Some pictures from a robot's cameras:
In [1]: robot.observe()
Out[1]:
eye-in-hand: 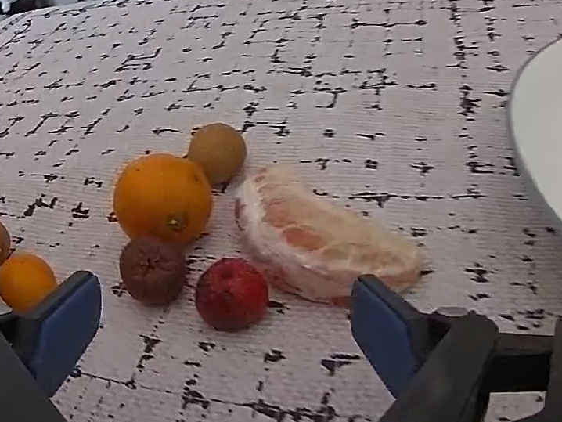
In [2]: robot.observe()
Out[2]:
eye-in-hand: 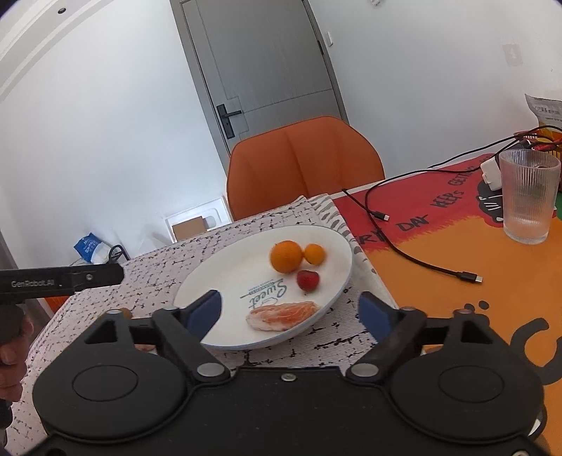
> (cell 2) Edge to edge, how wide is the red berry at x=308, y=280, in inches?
Somewhere near 0.9 in.
